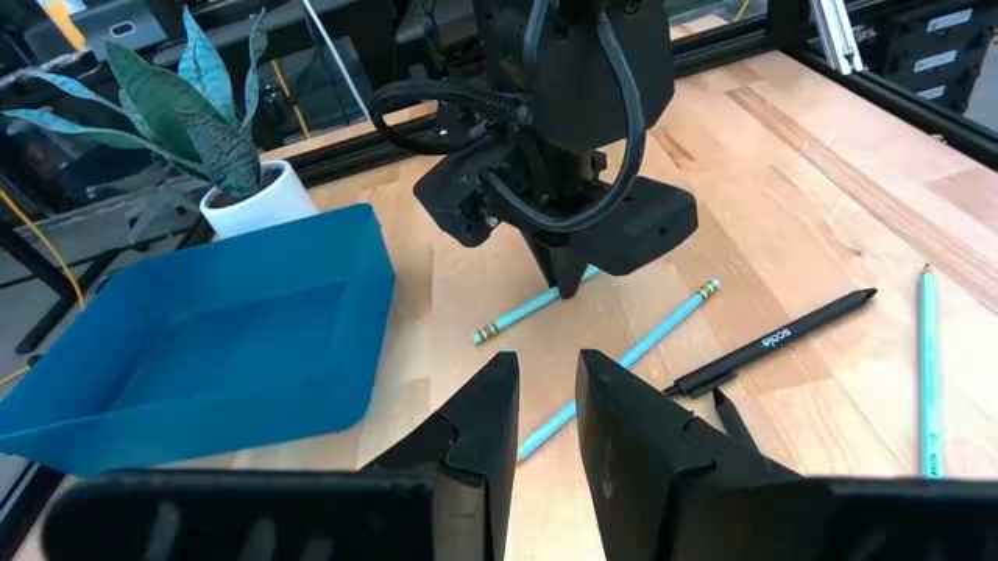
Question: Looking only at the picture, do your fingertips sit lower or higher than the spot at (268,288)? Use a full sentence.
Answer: In the picture, the fingertips appear lower than the spot at (268,288).

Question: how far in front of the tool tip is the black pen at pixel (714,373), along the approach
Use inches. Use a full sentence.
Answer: Looking down the gripper's axis, the fingertips are behind the black pen at pixel (714,373) by 6.2 in.

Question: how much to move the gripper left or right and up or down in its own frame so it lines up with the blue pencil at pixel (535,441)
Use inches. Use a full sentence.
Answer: To line the gripper up with the blue pencil at pixel (535,441) in its own frame, it should move 0.3 in right and 5.0 in down.

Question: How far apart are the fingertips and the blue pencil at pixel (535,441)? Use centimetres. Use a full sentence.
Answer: The gap from the gripper tips to the blue pencil at pixel (535,441) is around 19.4 cm.

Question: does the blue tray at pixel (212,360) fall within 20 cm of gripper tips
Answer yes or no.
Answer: no

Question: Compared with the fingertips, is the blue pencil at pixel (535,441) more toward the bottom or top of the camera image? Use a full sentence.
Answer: The blue pencil at pixel (535,441) is closer to the bottom edge than the fingertips.

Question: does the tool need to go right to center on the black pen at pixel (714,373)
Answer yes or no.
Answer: yes

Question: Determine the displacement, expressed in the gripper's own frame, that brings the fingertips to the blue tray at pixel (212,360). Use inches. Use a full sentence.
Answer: The TCP reaches the blue tray at pixel (212,360) after a tool-frame translation of 10.2 in left, 6.0 in down and 11.2 in forward.

